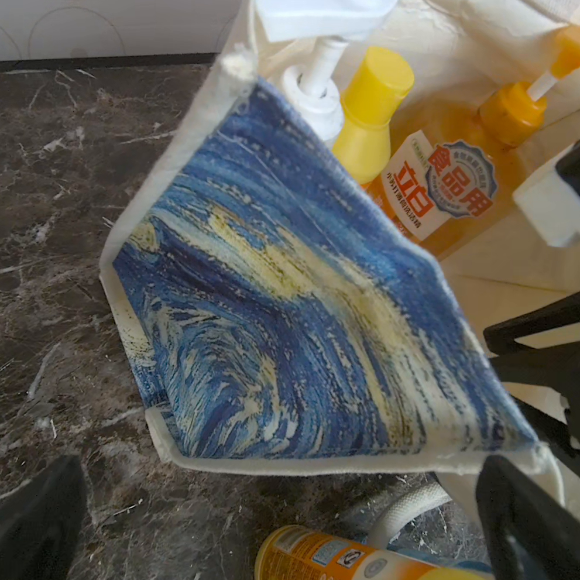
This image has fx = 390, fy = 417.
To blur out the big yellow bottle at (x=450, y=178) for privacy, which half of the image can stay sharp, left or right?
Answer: left
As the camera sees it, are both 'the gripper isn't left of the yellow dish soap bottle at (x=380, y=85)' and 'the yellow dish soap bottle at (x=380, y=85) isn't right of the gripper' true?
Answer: no
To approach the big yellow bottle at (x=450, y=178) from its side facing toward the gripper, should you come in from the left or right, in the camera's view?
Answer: left
